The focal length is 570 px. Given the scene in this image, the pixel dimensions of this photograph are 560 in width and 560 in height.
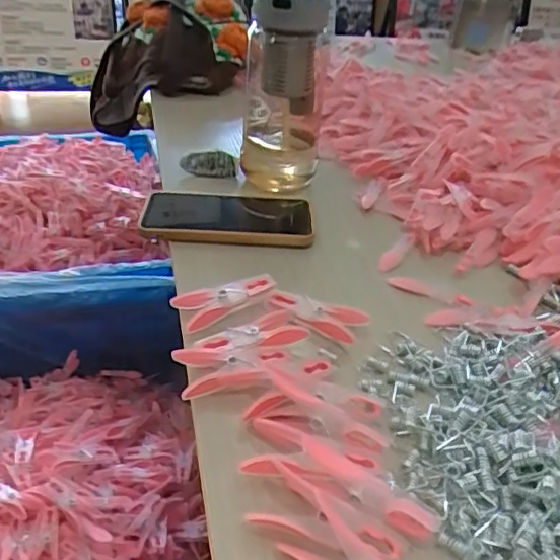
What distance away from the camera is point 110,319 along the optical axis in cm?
99.0

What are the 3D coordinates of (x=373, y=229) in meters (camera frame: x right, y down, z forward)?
(0.089, -0.048, 0.540)

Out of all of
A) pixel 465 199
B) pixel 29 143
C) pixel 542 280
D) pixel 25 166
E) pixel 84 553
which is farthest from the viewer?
pixel 29 143

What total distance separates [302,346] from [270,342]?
24 mm

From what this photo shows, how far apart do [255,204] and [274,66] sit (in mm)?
135

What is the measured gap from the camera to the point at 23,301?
0.939 m

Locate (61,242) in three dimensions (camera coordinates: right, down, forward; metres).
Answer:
(-0.418, -0.071, 1.087)

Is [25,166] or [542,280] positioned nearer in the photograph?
[542,280]

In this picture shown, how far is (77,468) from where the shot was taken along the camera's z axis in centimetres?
74.9

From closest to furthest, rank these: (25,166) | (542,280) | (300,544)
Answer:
(300,544) < (542,280) < (25,166)

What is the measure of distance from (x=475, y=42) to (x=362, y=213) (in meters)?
0.735

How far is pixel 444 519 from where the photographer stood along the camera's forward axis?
0.965 feet

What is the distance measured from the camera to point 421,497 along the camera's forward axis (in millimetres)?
308

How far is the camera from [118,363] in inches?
41.32

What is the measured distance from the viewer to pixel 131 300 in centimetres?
99.1

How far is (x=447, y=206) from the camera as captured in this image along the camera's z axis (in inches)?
21.31

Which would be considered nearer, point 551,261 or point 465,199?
point 551,261

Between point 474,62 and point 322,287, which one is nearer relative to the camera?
point 322,287

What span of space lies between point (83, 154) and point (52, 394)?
609 millimetres

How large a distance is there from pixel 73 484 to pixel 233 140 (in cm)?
48.3

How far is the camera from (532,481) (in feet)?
1.024

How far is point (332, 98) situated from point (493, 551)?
0.602m

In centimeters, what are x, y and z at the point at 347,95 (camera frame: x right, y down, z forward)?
(9.2, -25.0, 77.3)
